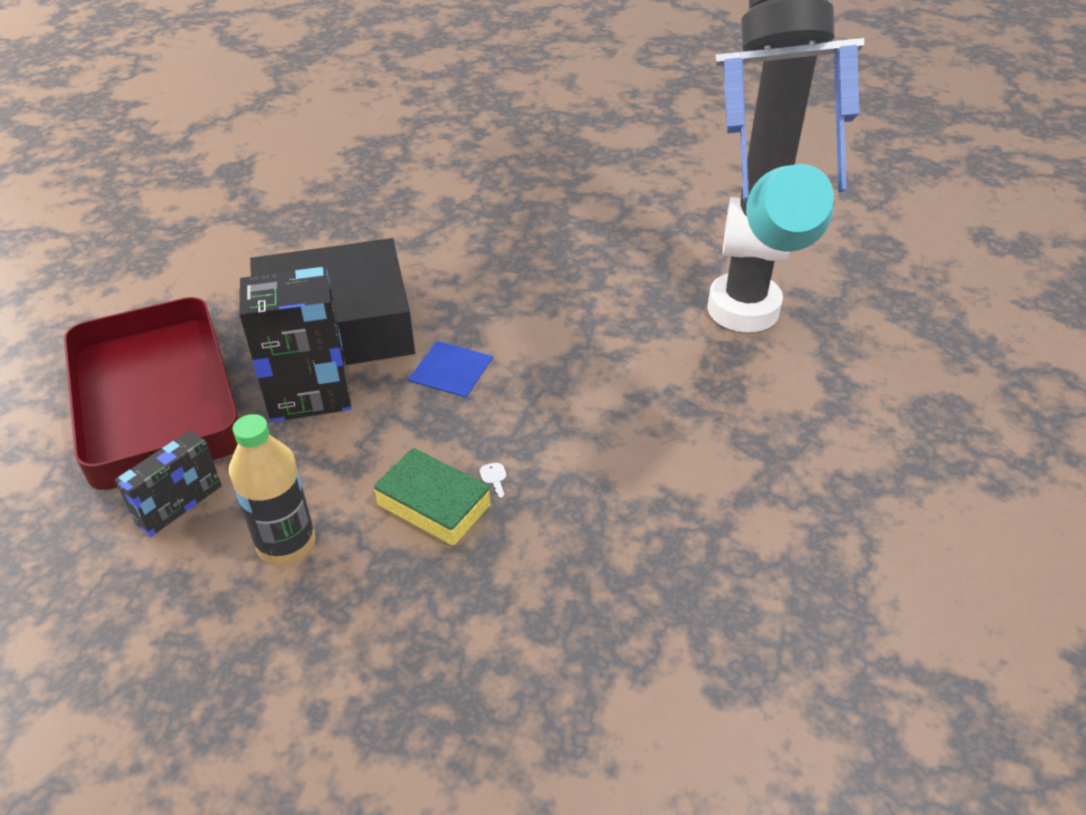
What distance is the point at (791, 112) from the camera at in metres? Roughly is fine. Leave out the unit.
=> 1.03
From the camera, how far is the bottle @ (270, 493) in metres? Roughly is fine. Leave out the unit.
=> 0.88
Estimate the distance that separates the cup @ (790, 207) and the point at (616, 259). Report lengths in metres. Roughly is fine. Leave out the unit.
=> 0.62
